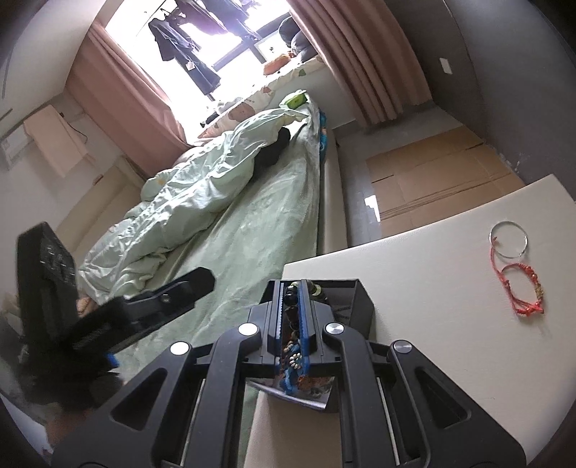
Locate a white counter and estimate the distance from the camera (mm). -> (431, 305), 176 mm
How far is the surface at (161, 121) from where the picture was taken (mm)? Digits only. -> 1463
